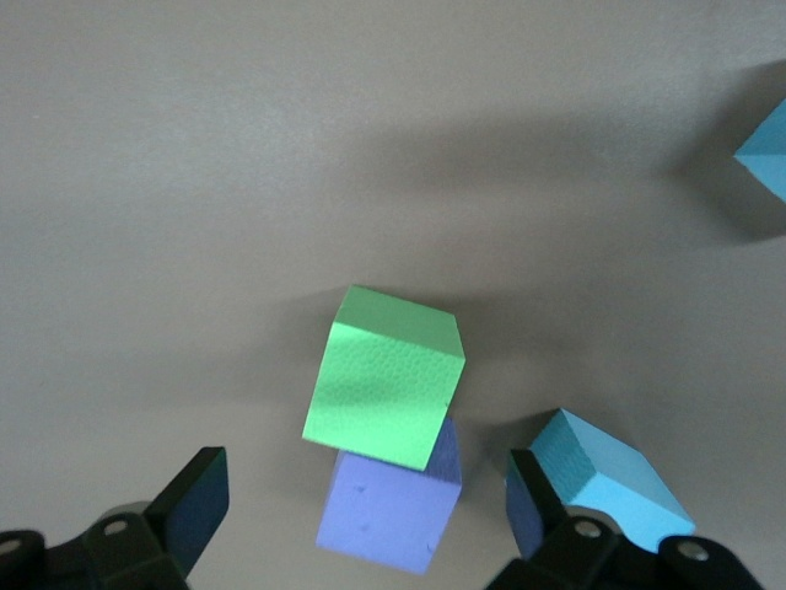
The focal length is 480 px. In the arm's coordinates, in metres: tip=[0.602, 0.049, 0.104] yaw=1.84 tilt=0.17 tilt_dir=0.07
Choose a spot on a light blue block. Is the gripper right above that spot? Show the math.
Light blue block: pixel (603, 472)
Where the gripper would land: (377, 408)
Error right in the picture ~ 0.108 m
Error up in the picture ~ -0.039 m
Picture right, in the arm's axes = (cos(yaw), sin(yaw)) = (cos(1.84), sin(1.84)) = (-0.266, 0.964)
Picture up, in the arm's axes = (-sin(yaw), cos(yaw)) = (-0.964, -0.266)
Move = error right * picture right + error up * picture up = 0.108 * (-0.266, 0.964) + (-0.039) * (-0.964, -0.266) = (0.009, 0.114) m
Goal = tip + move = (0.602, 0.049) + (0.009, 0.114) = (0.611, 0.163) m
Distance to move = sqrt(0.009**2 + 0.114**2) = 0.114 m
Lined up (within 0.02 m)? 0.114 >= 0.02, so no
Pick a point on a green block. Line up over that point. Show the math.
Green block: pixel (388, 376)
Where the gripper would land: (377, 408)
Error right in the picture ~ 0.005 m
Error up in the picture ~ 0.015 m
Picture right, in the arm's axes = (cos(yaw), sin(yaw)) = (cos(1.84), sin(1.84)) = (-0.266, 0.964)
Picture up, in the arm's axes = (-sin(yaw), cos(yaw)) = (-0.964, -0.266)
Move = error right * picture right + error up * picture up = 0.005 * (-0.266, 0.964) + 0.015 * (-0.964, -0.266) = (-0.016, 0.001) m
Goal = tip + move = (0.602, 0.049) + (-0.016, 0.001) = (0.586, 0.050) m
Distance to move = sqrt((-0.016)**2 + 0.001**2) = 0.016 m
Already lined up (within 0.02 m)? 0.016 < 0.02, so yes
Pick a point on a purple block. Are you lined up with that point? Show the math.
Purple block: pixel (393, 509)
Where the gripper would land: (377, 408)
Error right in the picture ~ 0.006 m
Error up in the picture ~ -0.058 m
Picture right, in the arm's axes = (cos(yaw), sin(yaw)) = (cos(1.84), sin(1.84)) = (-0.266, 0.964)
Picture up, in the arm's axes = (-sin(yaw), cos(yaw)) = (-0.964, -0.266)
Move = error right * picture right + error up * picture up = 0.006 * (-0.266, 0.964) + (-0.058) * (-0.964, -0.266) = (0.054, 0.021) m
Goal = tip + move = (0.602, 0.049) + (0.054, 0.021) = (0.656, 0.070) m
Distance to move = sqrt(0.054**2 + 0.021**2) = 0.058 m
Lined up (within 0.02 m)? 0.058 >= 0.02, so no
